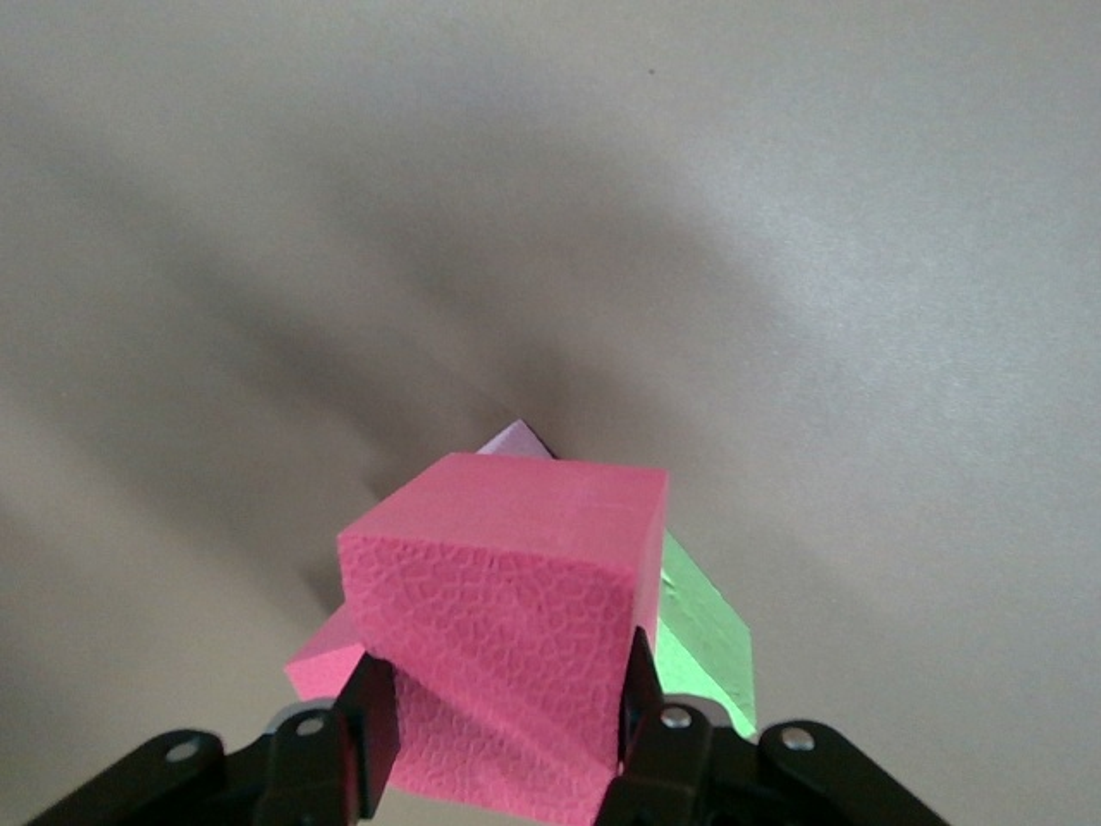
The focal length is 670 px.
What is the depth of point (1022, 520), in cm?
23.8
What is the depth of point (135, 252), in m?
0.285
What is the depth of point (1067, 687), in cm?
25.0
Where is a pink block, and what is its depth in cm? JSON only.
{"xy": [503, 577], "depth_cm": 12.1}
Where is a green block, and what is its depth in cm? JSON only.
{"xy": [706, 646], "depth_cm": 22.8}
